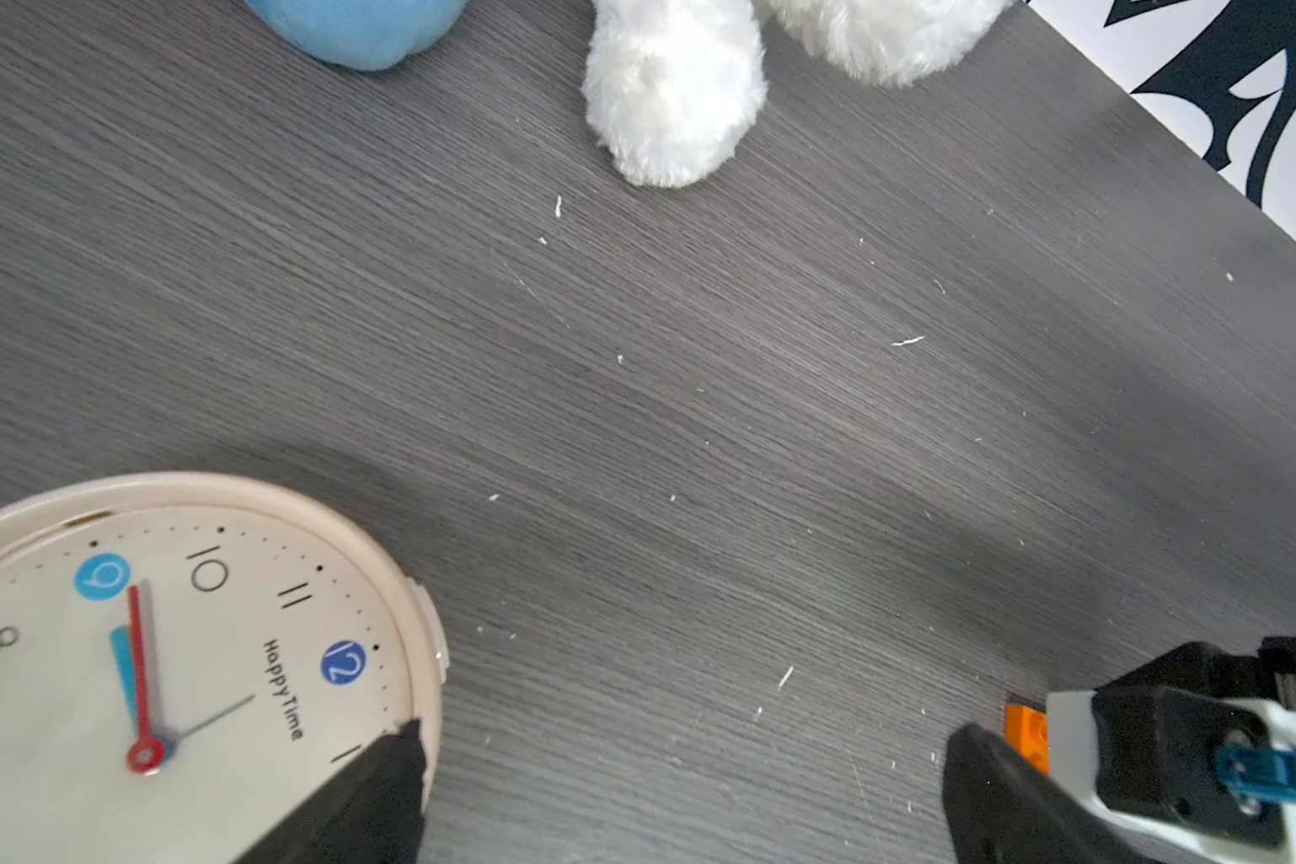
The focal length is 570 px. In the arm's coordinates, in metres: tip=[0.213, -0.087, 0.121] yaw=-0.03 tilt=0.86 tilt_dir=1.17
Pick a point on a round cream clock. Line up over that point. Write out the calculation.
Round cream clock: at (114, 705)
Going straight down, the gripper lands at: (544, 708)
Error right in the picture ≈ -0.107 m
Error up in the picture ≈ 0.007 m
Picture right, in the arm's axes = (cos(yaw), sin(yaw)) = (cos(-0.03), sin(-0.03)) = (1.000, -0.030)
Picture up, in the arm's axes = (-sin(yaw), cos(yaw)) = (0.030, 1.000)
Move = error right × picture right + error up × picture up = -0.107 × (1.000, -0.030) + 0.007 × (0.030, 1.000) = (-0.107, 0.010) m
Goal = tip + move = (0.213, -0.087) + (-0.107, 0.010) = (0.106, -0.077) m
Length of the move = √((-0.107)² + 0.010²) = 0.107 m
Lined up before moving (within 0.02 m)? 0.107 ≥ 0.02, so no
